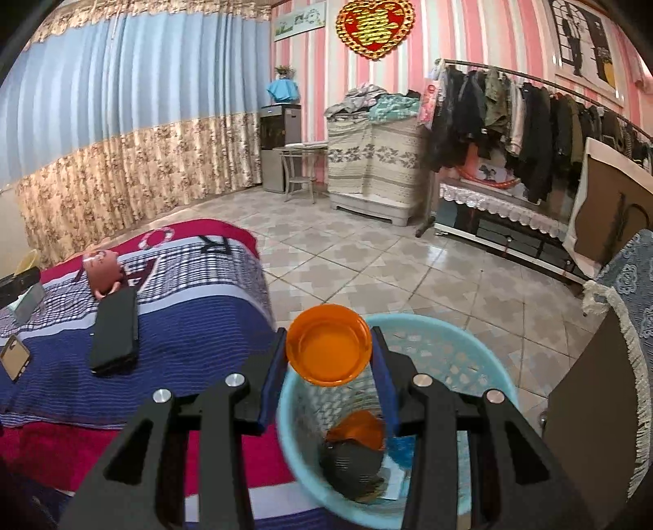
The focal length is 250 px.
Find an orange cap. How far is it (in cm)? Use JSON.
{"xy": [329, 350], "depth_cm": 10.6}
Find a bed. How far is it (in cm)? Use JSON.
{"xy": [196, 338], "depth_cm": 25.7}
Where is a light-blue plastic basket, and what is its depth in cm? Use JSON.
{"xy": [486, 367], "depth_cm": 23.6}
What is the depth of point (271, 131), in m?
2.445
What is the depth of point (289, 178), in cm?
256.2
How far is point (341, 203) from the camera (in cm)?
208.5
